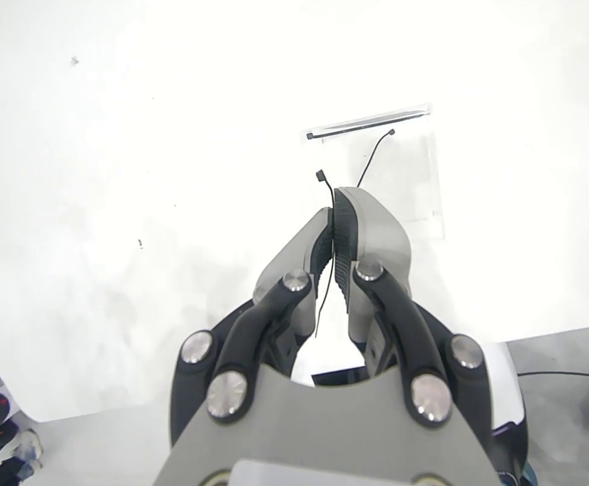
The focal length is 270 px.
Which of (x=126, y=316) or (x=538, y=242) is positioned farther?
(x=126, y=316)

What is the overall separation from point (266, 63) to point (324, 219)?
18.1 centimetres

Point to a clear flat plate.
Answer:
(407, 197)

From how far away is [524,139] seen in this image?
6.38 inches

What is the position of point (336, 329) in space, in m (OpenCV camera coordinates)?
(0.046, 0.086, 0.284)

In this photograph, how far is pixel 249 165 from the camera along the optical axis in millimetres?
258

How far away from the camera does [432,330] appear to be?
0.248 feet

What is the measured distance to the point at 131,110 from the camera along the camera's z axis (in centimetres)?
28.9

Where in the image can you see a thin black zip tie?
[320,176]

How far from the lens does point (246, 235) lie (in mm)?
288

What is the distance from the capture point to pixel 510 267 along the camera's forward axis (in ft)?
0.644

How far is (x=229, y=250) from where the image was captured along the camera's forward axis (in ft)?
0.996

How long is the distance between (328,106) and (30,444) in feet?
10.135

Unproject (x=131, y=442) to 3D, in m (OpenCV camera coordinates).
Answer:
(-0.928, 1.151, 1.931)

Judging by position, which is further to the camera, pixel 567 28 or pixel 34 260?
pixel 34 260

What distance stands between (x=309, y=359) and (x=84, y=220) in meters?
0.324

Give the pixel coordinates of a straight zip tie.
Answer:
(368, 123)

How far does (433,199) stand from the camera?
0.662 ft

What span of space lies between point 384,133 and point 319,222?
132mm

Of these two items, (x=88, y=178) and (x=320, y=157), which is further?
(x=88, y=178)
